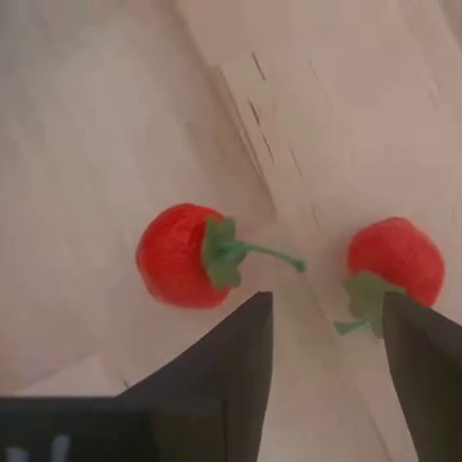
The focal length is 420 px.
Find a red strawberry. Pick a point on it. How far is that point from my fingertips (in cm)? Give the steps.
Where the fingertips would meet: pixel (334, 304), depth ≈ 10.9 cm
Red strawberry: pixel (190, 254), depth ≈ 14.4 cm
Ahead = object depth - fingertip depth = 14.4 - 10.9 = 3.5 cm
Right of the fingertips ≈ -4.6 cm
Down from the fingertips ≈ -1.1 cm
Distance = √(ahead² + right² + down²) = √(3.5² + (-4.6)² + (-1.1)²) = 5.9 cm
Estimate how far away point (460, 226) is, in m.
0.191
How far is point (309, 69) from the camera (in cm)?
18.8
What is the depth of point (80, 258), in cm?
17.3
